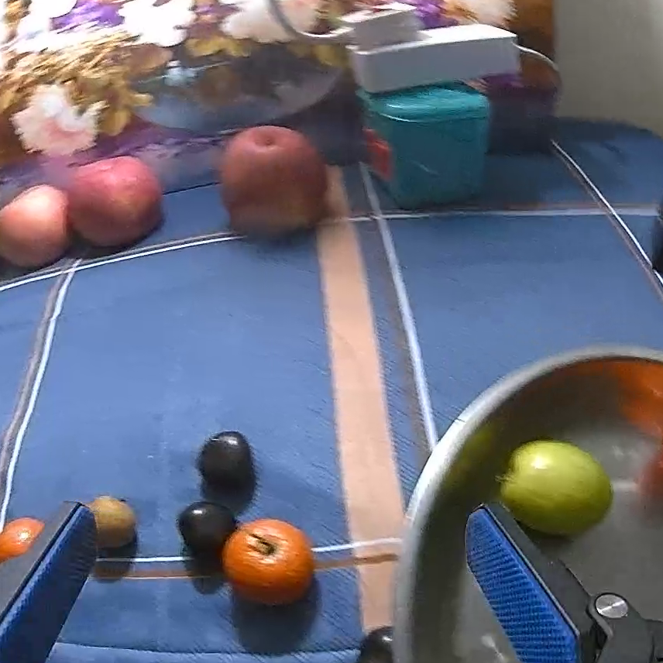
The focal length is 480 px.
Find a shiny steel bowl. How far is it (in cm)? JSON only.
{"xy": [622, 417], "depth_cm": 20.1}
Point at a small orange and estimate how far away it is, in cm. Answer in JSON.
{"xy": [269, 558], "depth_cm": 17.7}
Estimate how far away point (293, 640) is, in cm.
17.9
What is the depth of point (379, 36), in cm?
24.8
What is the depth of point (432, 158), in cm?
29.5
